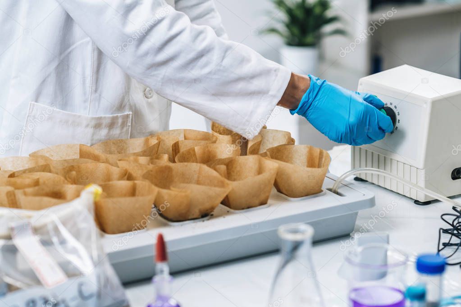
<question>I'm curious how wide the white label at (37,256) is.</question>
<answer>Approximately 2.4 centimetres.</answer>
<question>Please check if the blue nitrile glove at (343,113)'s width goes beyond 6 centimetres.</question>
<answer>Yes</answer>
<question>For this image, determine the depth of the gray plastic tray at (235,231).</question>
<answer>It's about 105.1 centimetres away.</answer>
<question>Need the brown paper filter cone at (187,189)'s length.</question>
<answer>It's 10.7 centimetres long.</answer>
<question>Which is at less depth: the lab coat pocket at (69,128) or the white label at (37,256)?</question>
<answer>The white label, I think.</answer>
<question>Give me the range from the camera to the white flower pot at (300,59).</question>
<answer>I'd say 270.0 centimetres.</answer>
